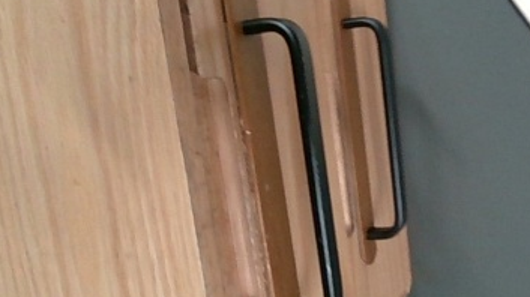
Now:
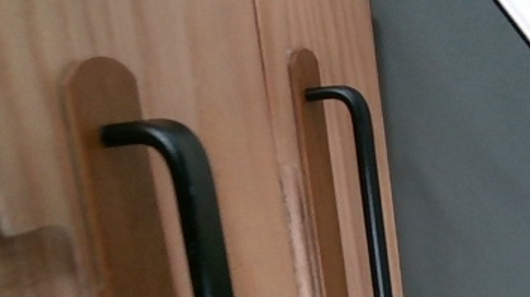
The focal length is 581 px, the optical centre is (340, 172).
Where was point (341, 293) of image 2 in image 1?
[364, 175]
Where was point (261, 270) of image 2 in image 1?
hidden
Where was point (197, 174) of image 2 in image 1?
[303, 51]
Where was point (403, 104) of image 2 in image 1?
[405, 41]
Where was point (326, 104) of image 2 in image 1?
[355, 31]
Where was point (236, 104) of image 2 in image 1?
[302, 22]
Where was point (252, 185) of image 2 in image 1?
hidden
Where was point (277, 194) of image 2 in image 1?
[325, 91]
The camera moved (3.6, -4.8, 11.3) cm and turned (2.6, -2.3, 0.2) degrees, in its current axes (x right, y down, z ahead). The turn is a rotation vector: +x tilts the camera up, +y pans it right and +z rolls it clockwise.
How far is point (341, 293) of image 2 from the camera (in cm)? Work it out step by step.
Same point in image 1: (364, 175)
Lens distortion: small
With the camera's turn undone = (364, 175) rotated by (-2.6, 2.3, -0.2) degrees = (388, 201)
Parallax in y = 201 - 293 = -92 px
Pixels from centre = 201 - 172 = 29 px
Depth = (focal length · move down - pixels from centre · move ahead) / parallax = (581 · (-4.8) - 29 · 11.3) / (-92) = (-2788.8 - 327.7) / (-92) = -3116.5 / (-92) = 33.9 cm
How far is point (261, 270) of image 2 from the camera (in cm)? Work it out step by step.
Same point in image 1: hidden, so can't triangulate
Depth by eye ≈ 26.4 cm
